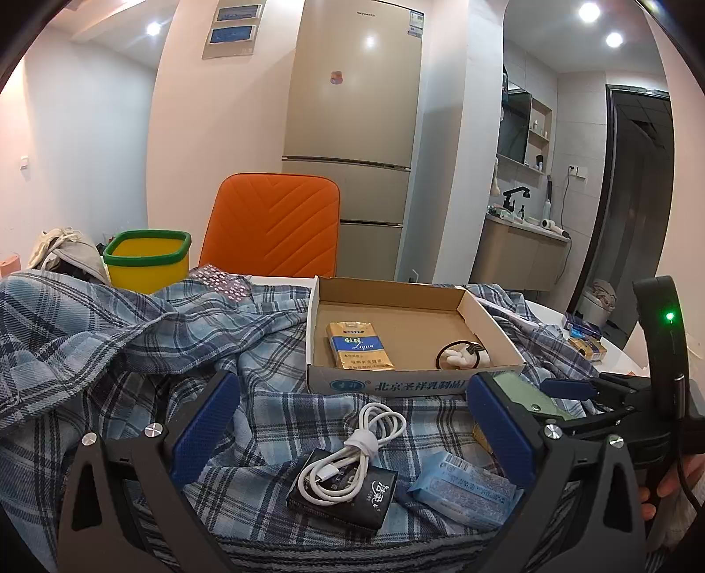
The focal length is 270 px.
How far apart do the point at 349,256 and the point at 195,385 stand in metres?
0.975

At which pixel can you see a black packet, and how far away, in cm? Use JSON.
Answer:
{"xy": [348, 494], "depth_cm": 12.5}

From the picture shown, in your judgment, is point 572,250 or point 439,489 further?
point 572,250

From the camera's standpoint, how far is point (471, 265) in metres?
1.361

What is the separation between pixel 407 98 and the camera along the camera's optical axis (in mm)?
869

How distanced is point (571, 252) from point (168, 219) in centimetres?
276.7

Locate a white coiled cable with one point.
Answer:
[353,454]

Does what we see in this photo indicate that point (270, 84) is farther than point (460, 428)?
Yes

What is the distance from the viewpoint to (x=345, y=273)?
3.848 feet

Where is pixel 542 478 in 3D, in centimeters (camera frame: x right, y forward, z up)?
(4.8, 4.3, -4.7)

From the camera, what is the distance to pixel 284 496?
147 mm

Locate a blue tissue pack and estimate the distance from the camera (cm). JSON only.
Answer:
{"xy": [463, 489], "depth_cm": 13.9}

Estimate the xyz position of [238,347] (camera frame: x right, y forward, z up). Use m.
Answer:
(-0.114, 0.254, -0.054)

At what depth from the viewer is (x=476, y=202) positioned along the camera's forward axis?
1.197 m

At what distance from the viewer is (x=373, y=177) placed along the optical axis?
39.60 inches

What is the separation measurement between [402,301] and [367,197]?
0.747 meters

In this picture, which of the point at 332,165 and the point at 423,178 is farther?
the point at 423,178

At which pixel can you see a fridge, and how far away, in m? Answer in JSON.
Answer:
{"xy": [353, 132], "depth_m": 0.908}

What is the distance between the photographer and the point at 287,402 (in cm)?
20.4

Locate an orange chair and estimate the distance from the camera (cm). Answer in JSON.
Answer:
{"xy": [273, 234], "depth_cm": 63.2}

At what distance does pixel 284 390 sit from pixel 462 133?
1.296 metres

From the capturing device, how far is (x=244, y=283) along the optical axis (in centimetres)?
41.5
